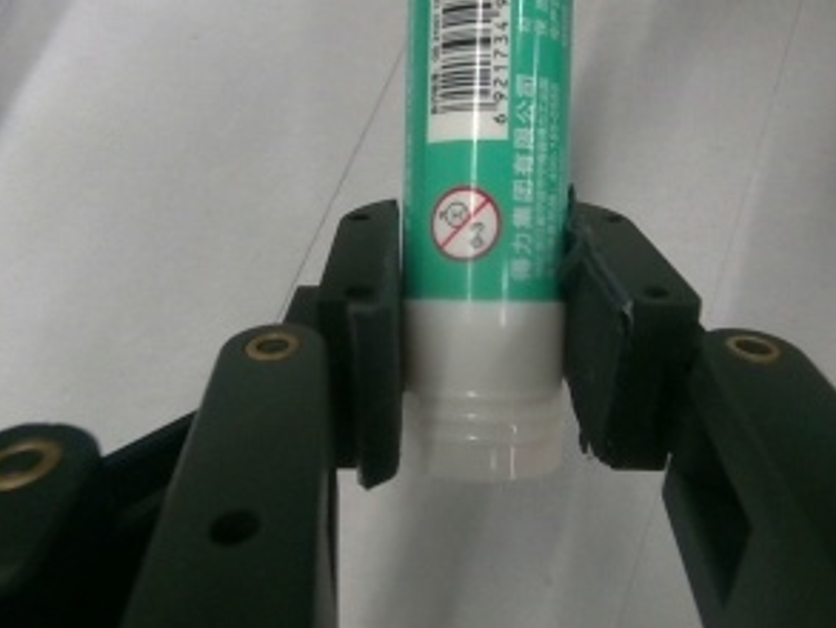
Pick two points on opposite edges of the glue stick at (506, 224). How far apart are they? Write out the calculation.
Real size ≈ 2.0 cm
Endpoints: (407, 222), (564, 226)
Size in pixels = √((564 − 407)² + (226 − 222)²) = 157 px
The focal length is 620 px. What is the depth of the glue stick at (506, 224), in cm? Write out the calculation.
Distance from the camera = focal length × real size / size in pixels = 620 × 2.0 / 157 = 7.9 cm
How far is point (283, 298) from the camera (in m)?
0.143
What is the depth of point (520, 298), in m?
0.076
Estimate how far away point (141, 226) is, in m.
0.148
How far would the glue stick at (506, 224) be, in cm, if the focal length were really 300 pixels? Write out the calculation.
Distance from the camera = focal length × real size / size in pixels = 300 × 2.0 / 157 = 3.8 cm
